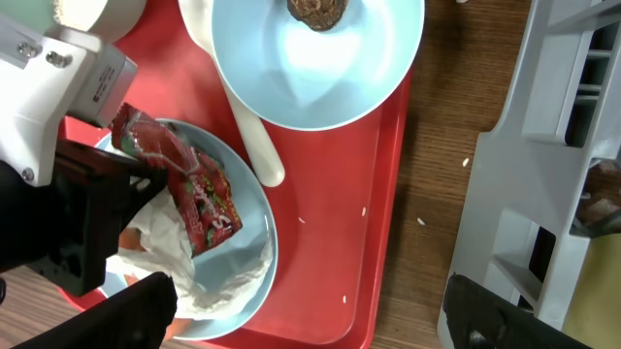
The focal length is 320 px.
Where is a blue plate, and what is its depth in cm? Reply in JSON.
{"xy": [223, 261], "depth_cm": 26.1}
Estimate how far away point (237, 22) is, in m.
0.192
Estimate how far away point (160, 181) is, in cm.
20.9
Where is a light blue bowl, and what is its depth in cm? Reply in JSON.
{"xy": [311, 78], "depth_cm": 21.9}
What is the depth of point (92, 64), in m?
0.148
